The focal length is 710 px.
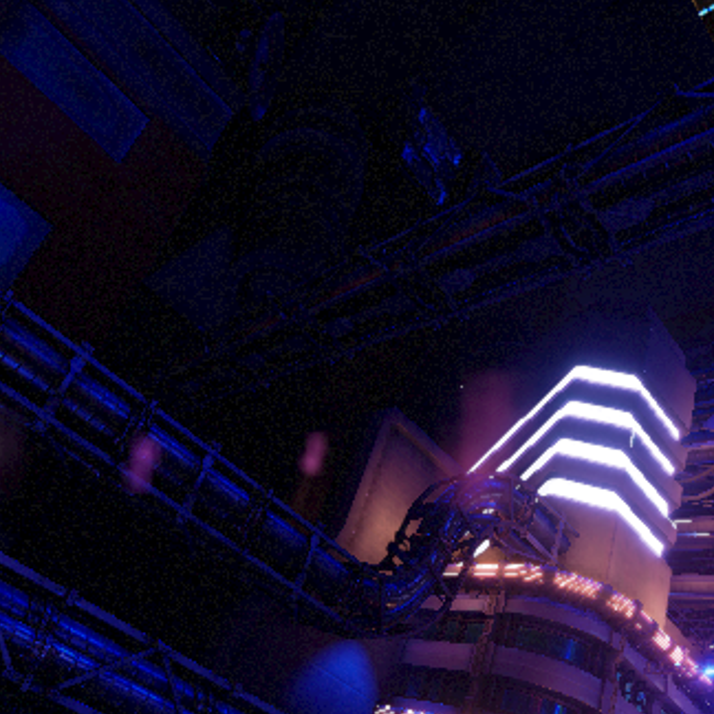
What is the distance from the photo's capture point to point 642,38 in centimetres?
6656

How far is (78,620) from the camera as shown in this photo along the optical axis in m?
15.9

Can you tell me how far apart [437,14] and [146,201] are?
121 feet

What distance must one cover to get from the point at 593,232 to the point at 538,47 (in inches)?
2090

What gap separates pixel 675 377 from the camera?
4503 centimetres

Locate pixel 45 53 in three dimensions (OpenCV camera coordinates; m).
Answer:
(-14.38, -13.59, 32.41)

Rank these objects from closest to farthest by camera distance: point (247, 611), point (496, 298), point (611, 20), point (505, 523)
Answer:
point (496, 298) → point (247, 611) → point (505, 523) → point (611, 20)

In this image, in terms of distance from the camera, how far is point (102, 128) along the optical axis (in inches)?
1326

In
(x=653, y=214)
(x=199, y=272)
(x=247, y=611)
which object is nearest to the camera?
(x=653, y=214)

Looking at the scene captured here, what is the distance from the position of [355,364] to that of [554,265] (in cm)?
4957

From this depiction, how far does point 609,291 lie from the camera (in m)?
85.3

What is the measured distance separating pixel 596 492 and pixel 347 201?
24928 mm

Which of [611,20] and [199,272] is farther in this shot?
[611,20]

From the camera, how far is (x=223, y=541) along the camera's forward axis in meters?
20.9

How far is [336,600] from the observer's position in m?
24.5

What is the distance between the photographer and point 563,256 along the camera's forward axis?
2133 centimetres

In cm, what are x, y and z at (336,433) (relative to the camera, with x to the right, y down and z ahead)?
(-149, 471, 4190)

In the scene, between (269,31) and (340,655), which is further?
(269,31)

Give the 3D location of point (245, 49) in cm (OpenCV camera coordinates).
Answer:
(-666, -1685, 4187)

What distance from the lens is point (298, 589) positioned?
22.5 meters

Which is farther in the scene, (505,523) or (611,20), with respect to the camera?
(611,20)

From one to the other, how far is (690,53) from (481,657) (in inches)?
2328

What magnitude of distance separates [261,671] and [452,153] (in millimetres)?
57639
